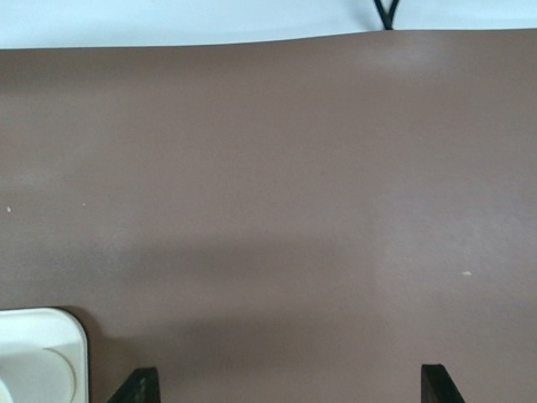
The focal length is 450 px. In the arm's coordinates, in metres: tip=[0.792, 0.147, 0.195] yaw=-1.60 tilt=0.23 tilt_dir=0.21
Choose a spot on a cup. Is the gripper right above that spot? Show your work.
Cup: at (9, 396)
Spot straight below the gripper: (317, 312)
Gap right in the picture ≈ -0.189 m
Gap up in the picture ≈ -0.042 m
Picture right, in the arm's axes = (cos(yaw), sin(yaw)) = (cos(-1.60), sin(-1.60)) = (-0.029, -1.000)
Picture up, in the arm's axes = (-sin(yaw), cos(yaw)) = (1.000, -0.029)
Move = gap right * picture right + gap up * picture up = -0.189 * (-0.029, -1.000) + (-0.042) * (1.000, -0.029) = (-0.037, 0.190) m
New position = tip + move = (0.792, 0.147) + (-0.037, 0.190) = (0.755, 0.337) m
Distance to move = sqrt((-0.037)^2 + 0.190^2) = 0.194 m
Lined up (within 0.02 m)? 0.194 >= 0.02, so no
